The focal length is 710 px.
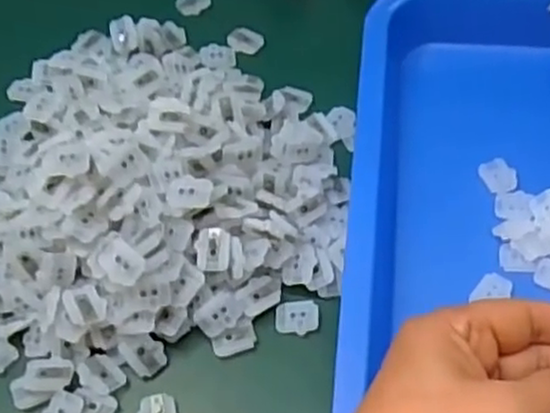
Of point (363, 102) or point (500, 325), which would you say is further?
point (363, 102)

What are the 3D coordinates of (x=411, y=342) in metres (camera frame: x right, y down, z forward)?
(0.050, 0.050, 0.255)

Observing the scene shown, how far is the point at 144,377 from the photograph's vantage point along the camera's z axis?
34.8 cm

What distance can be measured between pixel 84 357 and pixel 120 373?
0.019m

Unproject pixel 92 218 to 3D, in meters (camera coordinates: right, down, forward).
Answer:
(-0.086, 0.006, 0.354)

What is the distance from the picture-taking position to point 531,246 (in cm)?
35.2

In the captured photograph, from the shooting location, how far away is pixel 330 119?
1.411 ft

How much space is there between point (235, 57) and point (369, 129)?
0.129m

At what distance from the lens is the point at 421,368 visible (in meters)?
0.243

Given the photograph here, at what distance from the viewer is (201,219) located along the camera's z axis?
1.225ft

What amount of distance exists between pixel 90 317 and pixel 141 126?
105 millimetres

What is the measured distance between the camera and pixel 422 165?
49.1 centimetres

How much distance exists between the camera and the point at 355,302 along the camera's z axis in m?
0.326

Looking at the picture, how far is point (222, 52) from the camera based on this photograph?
476mm

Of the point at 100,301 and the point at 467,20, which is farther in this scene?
the point at 467,20

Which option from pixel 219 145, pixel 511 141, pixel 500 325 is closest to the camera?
pixel 500 325

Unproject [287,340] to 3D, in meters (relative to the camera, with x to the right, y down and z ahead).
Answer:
(0.006, 0.067, 0.352)

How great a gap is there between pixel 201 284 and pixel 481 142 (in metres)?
0.240

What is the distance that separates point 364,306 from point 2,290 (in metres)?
0.182

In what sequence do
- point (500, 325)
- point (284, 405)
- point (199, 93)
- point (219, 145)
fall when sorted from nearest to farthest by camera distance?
point (500, 325)
point (284, 405)
point (219, 145)
point (199, 93)

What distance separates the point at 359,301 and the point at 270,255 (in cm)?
5.8

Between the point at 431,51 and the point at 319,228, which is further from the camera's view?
the point at 431,51

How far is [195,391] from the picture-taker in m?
0.346
